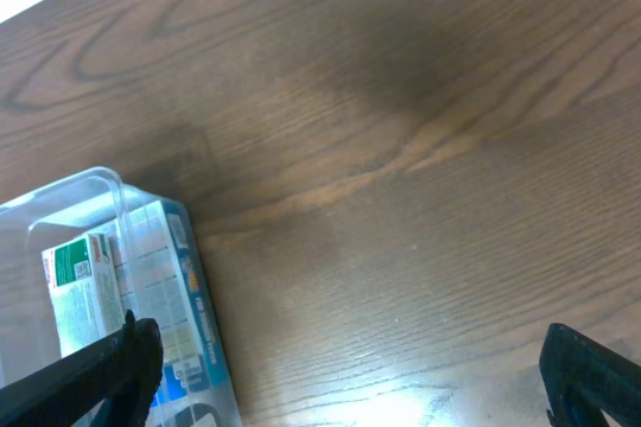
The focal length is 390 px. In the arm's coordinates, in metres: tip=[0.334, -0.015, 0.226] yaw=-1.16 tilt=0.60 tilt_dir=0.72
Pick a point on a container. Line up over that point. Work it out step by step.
Container: at (88, 201)
Going straight down, the gripper lands at: (408, 291)
Offset right in the image ≈ -0.254 m
Offset up in the image ≈ 0.073 m
Image right, in the arm's axes = (cos(yaw), sin(yaw)) = (cos(-1.16), sin(-1.16)) = (0.399, -0.917)
Image up, in the arm's axes = (-sin(yaw), cos(yaw)) = (0.917, 0.399)
Move = offset right * image right + offset up * image up = -0.254 * (0.399, -0.917) + 0.073 * (0.917, 0.399) = (-0.034, 0.262) m
Goal = tip + move = (0.334, -0.015) + (-0.034, 0.262) = (0.300, 0.247) m
Length of the move = sqrt((-0.034)^2 + 0.262^2) = 0.264 m
Lined up already (within 0.02 m)? 0.264 >= 0.02, so no
